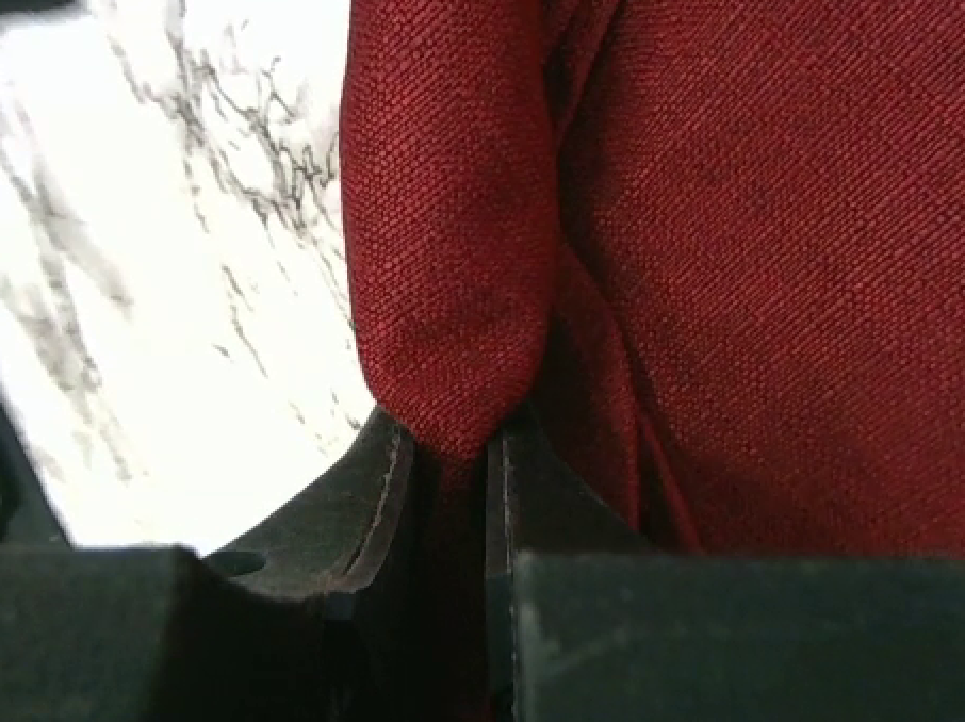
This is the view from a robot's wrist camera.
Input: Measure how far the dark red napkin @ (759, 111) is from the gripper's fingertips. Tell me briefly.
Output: Straight-line range from the fingertips to the dark red napkin @ (759, 111): 0.071 meters.
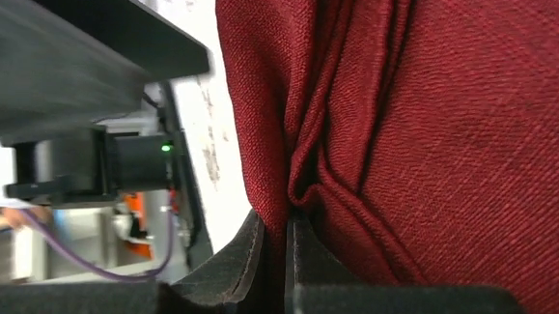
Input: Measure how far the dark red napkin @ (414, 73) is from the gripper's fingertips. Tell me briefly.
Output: Straight-line range from the fingertips to the dark red napkin @ (414, 73): 0.078 meters.
